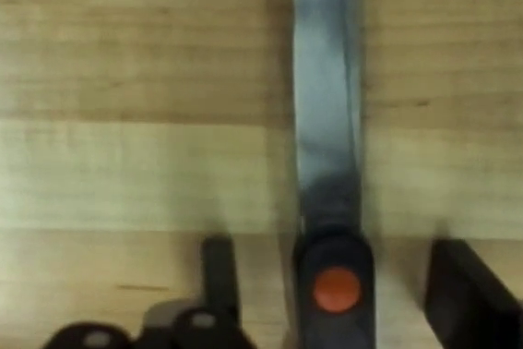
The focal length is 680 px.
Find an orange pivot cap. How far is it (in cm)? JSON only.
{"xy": [337, 289], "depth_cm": 15.3}
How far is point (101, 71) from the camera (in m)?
0.156
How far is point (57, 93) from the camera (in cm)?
15.8
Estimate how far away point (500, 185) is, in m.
0.163
